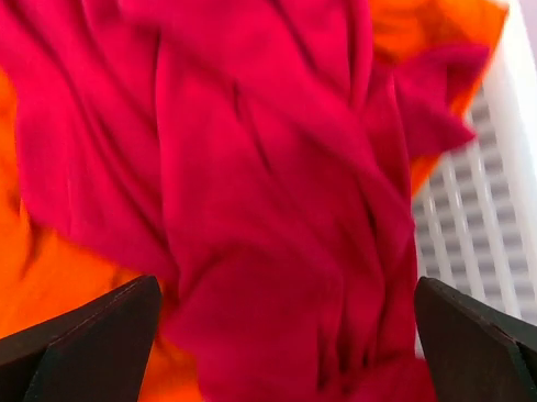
[request] Along the approach axis only, how far from the fingertips to the maroon cloth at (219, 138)?
(1) 9.2 cm
(2) 5.1 cm
[reply] (2)
[request] What lateral offset separates the maroon cloth from the gripper's fingertips?
(1) 2.5 cm to the right
(2) 2.5 cm to the left
[reply] (2)
